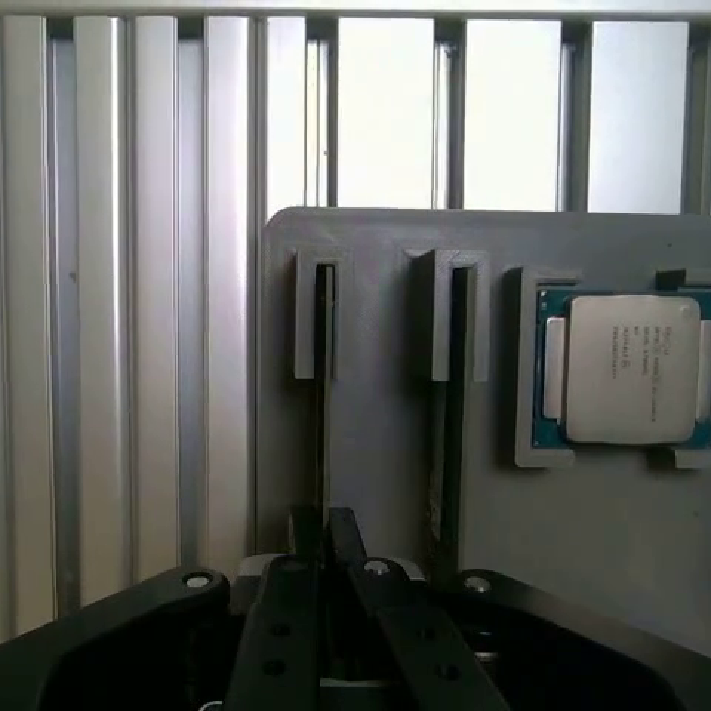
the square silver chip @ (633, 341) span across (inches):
1.4
